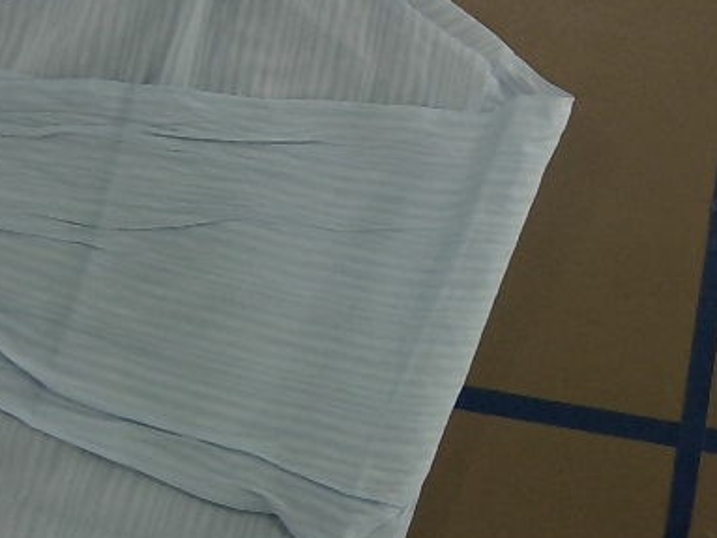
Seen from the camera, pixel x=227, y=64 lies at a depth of 0.354 meters.
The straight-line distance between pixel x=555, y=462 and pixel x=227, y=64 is 0.210 meters.
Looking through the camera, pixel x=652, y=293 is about 0.363 meters away.
